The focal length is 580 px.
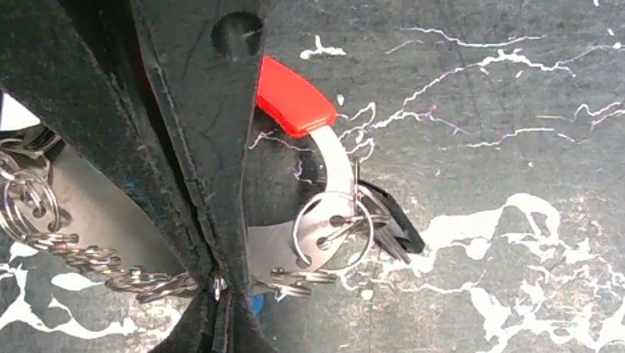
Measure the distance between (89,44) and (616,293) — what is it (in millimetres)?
205

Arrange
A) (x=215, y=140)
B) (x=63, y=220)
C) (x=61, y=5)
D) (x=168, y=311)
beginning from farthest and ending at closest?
(x=168, y=311) → (x=63, y=220) → (x=215, y=140) → (x=61, y=5)

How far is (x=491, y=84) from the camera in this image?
0.22m

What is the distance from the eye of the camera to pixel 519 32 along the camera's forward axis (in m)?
0.23

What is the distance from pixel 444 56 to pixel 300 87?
0.06 m

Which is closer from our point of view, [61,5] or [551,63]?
[61,5]

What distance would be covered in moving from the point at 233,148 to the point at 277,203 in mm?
109

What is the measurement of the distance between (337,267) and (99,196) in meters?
0.09

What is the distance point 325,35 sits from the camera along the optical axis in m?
0.22

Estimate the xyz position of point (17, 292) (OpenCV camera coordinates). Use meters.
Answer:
(-0.112, 0.043, 0.205)

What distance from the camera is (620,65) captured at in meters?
0.23

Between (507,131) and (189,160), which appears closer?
(189,160)

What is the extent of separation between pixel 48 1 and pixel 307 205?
13.0 cm

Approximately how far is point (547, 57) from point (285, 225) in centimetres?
11.3

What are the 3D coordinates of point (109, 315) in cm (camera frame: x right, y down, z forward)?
(-7.6, 5.2, 20.6)

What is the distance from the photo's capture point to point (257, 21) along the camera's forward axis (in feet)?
0.28

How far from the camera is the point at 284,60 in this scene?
21.9 centimetres

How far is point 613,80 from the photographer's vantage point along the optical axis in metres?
0.23

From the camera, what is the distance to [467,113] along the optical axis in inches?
8.69

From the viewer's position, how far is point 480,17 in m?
0.22

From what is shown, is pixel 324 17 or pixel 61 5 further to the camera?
pixel 324 17

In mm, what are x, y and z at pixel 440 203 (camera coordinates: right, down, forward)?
(46, 10, 217)

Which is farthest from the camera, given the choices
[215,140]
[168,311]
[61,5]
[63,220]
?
[168,311]
